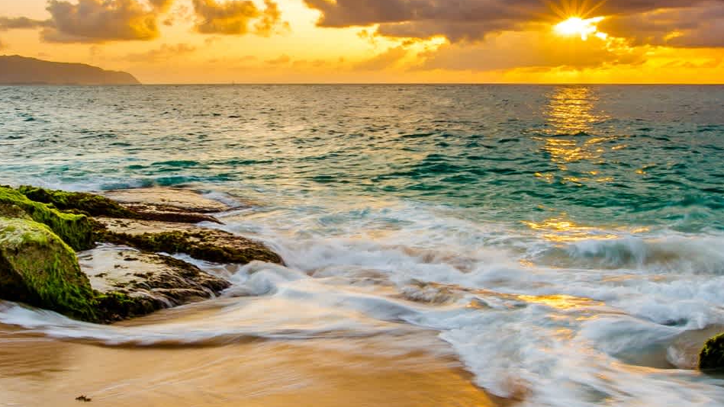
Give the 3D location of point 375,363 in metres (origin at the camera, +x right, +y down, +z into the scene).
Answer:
(0.10, 1.28, 5.74)

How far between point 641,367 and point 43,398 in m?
4.81

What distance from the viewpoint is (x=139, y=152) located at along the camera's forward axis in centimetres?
2562

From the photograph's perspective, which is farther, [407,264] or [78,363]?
[407,264]

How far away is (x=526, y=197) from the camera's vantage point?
698 inches

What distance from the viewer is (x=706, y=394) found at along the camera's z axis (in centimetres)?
562

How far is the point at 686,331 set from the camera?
746cm

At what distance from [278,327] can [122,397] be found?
2.33 metres

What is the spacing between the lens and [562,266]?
1063 centimetres

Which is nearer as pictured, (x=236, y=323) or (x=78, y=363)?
(x=78, y=363)

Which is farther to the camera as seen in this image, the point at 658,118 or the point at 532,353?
the point at 658,118

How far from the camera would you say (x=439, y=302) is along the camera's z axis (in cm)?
808

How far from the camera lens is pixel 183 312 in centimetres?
700

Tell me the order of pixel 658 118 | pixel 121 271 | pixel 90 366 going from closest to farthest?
pixel 90 366, pixel 121 271, pixel 658 118

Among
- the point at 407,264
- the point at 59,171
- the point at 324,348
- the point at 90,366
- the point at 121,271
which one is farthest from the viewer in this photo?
the point at 59,171

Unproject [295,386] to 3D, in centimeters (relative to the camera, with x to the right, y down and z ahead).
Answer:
(-47, 129, 504)

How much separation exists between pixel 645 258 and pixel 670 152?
21275 millimetres

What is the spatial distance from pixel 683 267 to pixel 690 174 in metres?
13.2

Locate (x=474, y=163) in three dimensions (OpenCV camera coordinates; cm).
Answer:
(381, -134, 2496)

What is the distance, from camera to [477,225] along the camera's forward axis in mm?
13645

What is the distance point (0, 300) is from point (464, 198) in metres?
12.2

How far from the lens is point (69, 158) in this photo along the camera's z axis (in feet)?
75.1

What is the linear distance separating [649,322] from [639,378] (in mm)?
1897
